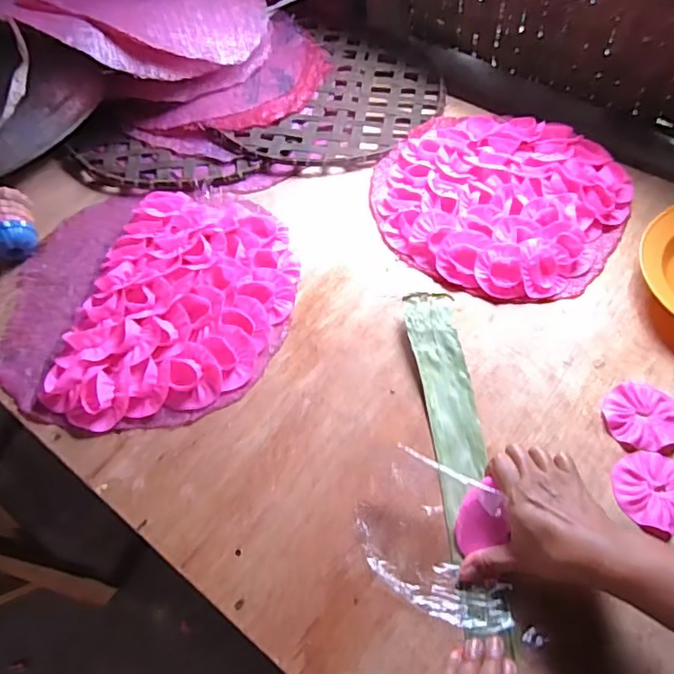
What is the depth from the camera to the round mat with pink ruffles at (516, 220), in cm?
72.2
